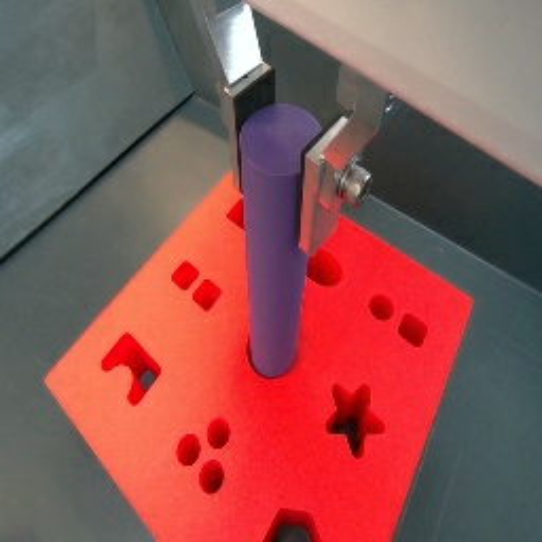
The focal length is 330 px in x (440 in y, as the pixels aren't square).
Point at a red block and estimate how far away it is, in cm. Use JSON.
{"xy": [161, 386], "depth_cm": 22.7}
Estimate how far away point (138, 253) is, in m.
0.343
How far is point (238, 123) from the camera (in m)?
0.128
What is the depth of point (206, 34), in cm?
11.8
